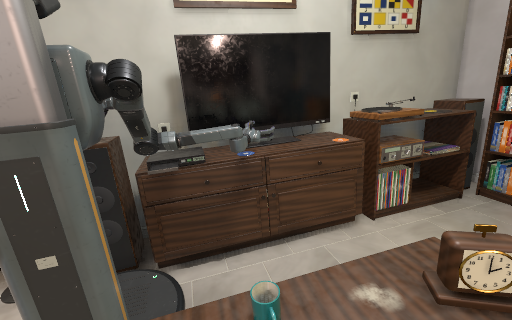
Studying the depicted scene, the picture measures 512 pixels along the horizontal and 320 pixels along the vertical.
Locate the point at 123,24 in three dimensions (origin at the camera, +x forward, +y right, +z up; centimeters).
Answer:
(159.3, -86.8, 88.7)

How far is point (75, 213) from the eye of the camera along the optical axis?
25.60 inches

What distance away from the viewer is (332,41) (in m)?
2.02

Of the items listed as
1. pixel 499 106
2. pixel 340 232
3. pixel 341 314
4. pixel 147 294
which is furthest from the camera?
pixel 499 106

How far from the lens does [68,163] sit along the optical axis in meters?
0.63

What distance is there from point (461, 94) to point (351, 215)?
1.88 m

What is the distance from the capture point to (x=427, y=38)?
7.459 feet

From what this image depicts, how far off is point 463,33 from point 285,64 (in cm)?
200.3

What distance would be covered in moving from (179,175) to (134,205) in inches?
23.96

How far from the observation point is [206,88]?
1625mm

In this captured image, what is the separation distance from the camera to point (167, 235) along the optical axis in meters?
1.46

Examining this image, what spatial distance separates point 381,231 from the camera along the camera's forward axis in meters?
1.79

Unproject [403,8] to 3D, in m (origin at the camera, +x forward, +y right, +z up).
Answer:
(2.117, 1.284, 1.319)

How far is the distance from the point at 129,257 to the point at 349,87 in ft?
7.12

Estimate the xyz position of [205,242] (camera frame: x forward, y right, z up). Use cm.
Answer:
(154.5, -32.1, -52.4)

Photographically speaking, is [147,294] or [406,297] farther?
[147,294]

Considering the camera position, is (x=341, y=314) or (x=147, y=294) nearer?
(x=341, y=314)

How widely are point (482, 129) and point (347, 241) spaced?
1892 mm

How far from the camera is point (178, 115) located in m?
1.82

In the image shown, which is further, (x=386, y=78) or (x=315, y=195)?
(x=386, y=78)

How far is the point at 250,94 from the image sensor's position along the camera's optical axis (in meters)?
1.72

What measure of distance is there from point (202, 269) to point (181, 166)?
0.68 metres

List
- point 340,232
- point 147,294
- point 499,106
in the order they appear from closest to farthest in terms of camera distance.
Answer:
point 147,294, point 340,232, point 499,106
